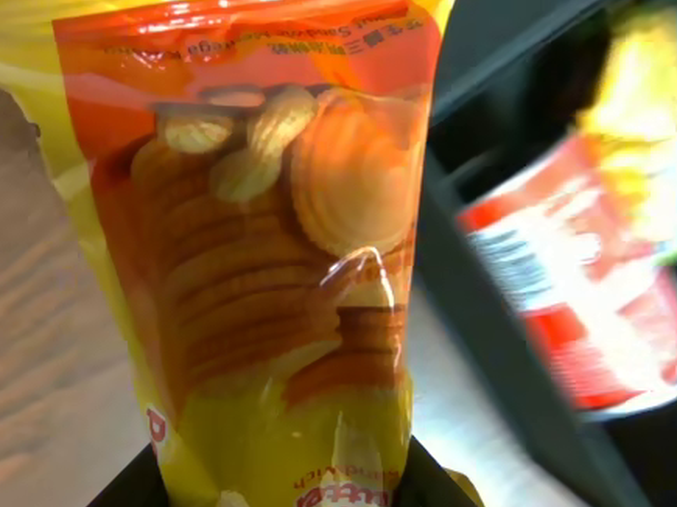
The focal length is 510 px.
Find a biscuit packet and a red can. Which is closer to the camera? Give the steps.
Biscuit packet: pixel (226, 108), depth: about 6.2 cm
Red can: pixel (604, 308), depth: about 17.5 cm
Depths: 6.2 < 17.5
Closer to the camera: biscuit packet
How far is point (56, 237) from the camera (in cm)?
21.5
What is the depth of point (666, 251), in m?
0.241
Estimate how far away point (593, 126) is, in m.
0.202
